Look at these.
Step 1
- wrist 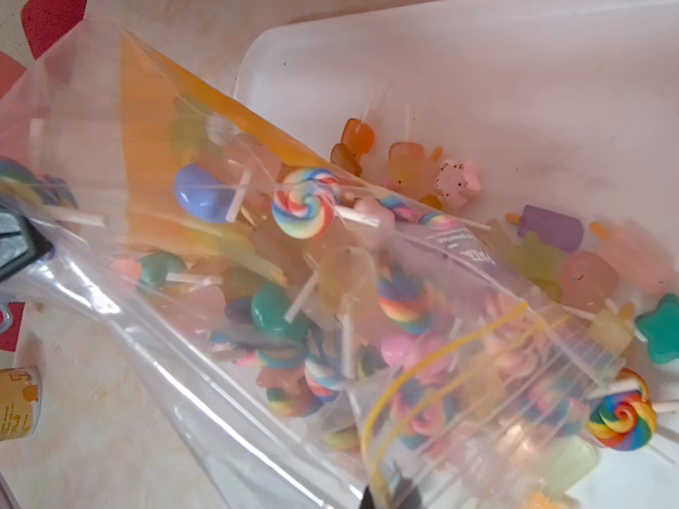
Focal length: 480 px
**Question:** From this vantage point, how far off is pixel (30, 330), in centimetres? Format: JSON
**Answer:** {"result_cm": 61.5}

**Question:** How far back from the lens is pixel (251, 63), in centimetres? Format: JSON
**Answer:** {"result_cm": 35.4}

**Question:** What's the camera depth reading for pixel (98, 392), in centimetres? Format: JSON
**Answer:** {"result_cm": 48.1}

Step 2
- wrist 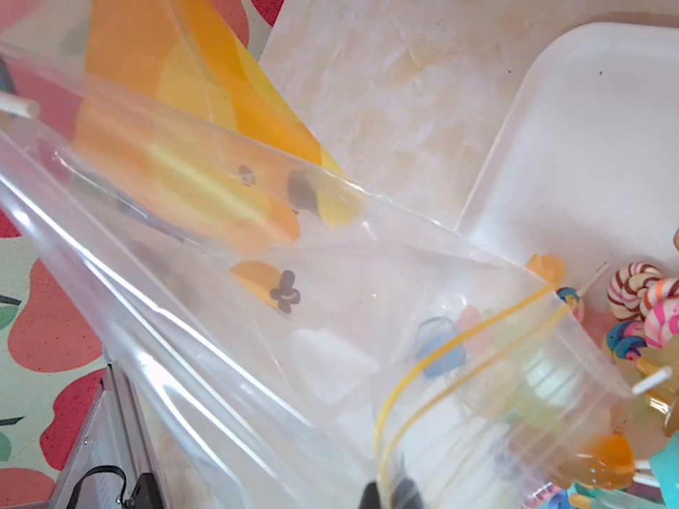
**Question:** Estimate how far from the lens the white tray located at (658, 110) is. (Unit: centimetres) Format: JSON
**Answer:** {"result_cm": 21.0}

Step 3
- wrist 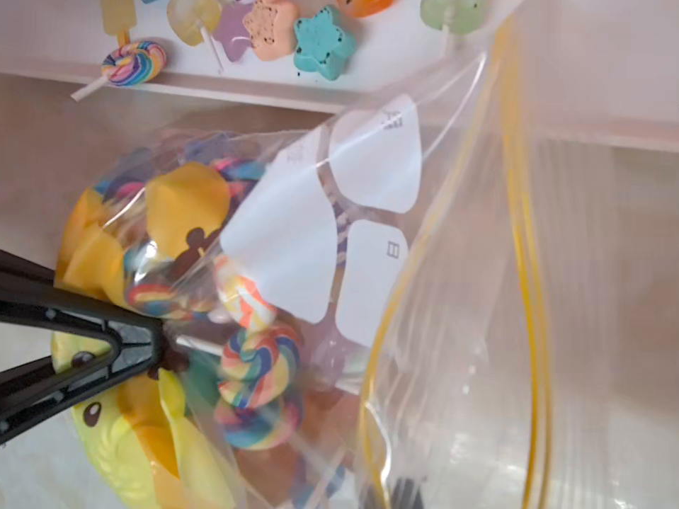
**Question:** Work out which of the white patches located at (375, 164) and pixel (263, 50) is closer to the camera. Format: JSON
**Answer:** {"result": "white patches located at (375, 164)"}

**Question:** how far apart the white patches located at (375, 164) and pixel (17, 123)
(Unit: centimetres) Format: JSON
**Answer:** {"result_cm": 21.5}

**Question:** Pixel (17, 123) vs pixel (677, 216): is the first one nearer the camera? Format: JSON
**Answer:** {"result": false}

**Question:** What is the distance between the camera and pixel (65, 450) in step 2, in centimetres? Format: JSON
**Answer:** {"result_cm": 73.0}

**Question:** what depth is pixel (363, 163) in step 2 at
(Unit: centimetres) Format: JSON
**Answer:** {"result_cm": 37.5}

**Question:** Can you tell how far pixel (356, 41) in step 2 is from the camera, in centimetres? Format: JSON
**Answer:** {"result_cm": 41.7}

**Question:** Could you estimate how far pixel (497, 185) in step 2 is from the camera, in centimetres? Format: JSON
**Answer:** {"result_cm": 27.3}

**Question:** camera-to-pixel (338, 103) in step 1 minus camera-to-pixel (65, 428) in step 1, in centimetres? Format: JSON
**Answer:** {"result_cm": -22.1}

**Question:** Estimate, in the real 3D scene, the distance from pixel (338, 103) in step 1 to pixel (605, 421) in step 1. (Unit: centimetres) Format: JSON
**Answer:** {"result_cm": 21.9}

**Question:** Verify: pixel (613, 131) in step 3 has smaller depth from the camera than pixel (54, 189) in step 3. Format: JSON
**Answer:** {"result": true}

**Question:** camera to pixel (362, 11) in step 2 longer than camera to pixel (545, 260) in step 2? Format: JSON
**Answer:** {"result": true}

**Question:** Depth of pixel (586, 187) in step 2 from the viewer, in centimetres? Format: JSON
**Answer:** {"result_cm": 23.1}

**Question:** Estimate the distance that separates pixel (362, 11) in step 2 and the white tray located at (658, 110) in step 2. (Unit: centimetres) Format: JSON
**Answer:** {"result_cm": 28.3}

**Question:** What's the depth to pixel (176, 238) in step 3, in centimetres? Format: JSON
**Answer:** {"result_cm": 13.8}

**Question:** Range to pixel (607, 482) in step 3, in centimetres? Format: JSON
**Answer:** {"result_cm": 15.0}

